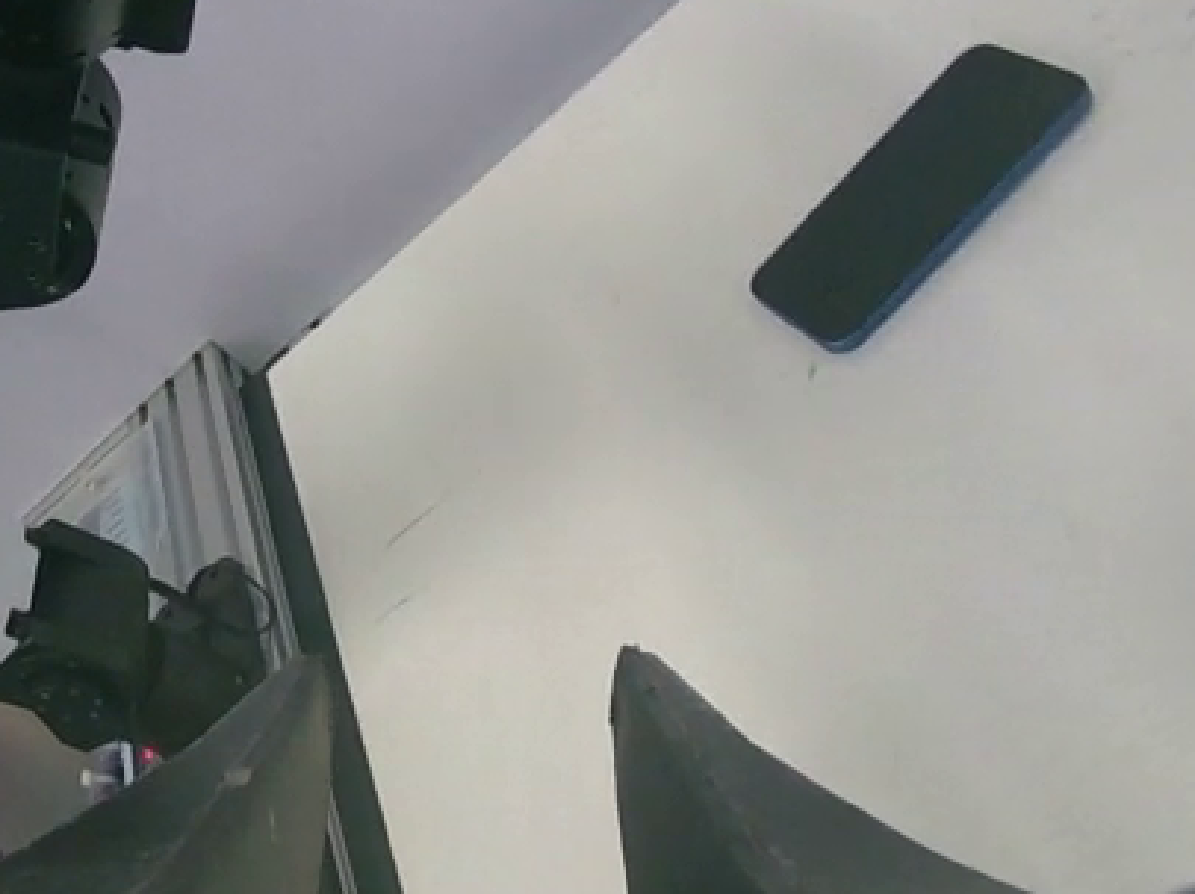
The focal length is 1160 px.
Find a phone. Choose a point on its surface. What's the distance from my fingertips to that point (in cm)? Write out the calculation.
Where the fingertips would meet: pixel (470, 679), depth: about 14.9 cm
Phone: pixel (998, 107), depth: about 48.0 cm
Ahead = object depth - fingertip depth = 48.0 - 14.9 = 33.1 cm
Right of the fingertips: about 21.9 cm
Down from the fingertips: about -20.1 cm
Straight-line distance = sqrt(ahead^2 + right^2 + down^2) = sqrt(33.1^2 + 21.9^2 + (-20.1)^2) = 44.5 cm
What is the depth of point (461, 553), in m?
0.580
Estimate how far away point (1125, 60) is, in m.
0.463
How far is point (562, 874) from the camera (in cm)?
46.1
